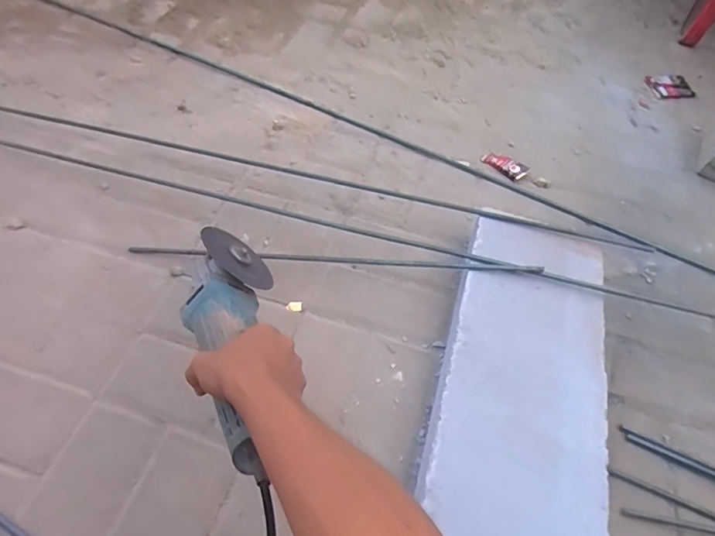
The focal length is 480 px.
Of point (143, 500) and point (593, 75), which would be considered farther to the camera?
point (593, 75)

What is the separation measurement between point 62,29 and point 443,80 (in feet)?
2.382

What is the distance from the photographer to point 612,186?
2.928ft

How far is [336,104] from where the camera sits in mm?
949

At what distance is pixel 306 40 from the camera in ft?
3.428

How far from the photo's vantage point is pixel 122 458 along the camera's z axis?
567 millimetres

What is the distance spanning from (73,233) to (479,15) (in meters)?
1.022

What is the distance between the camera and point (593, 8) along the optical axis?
124.0cm

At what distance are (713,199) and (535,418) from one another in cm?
63.3

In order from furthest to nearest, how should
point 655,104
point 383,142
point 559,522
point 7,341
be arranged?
point 655,104 > point 383,142 > point 7,341 > point 559,522

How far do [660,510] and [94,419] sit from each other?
2.265ft

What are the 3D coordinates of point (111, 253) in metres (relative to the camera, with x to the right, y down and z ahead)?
(-0.371, -0.022, 0.725)

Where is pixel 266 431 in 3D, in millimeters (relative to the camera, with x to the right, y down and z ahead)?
(-60, 107, 317)

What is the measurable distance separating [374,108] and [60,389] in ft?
2.336

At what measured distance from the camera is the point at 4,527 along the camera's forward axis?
1.660ft

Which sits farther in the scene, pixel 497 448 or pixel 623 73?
pixel 623 73

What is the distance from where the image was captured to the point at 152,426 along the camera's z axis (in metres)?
0.594

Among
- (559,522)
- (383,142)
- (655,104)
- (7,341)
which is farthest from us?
(655,104)

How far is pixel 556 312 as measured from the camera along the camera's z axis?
654 millimetres

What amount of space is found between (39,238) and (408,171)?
0.609 m

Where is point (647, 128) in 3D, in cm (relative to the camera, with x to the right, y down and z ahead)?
(59.5, -28.5, 99.0)

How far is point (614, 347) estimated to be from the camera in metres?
0.712

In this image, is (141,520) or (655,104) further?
(655,104)
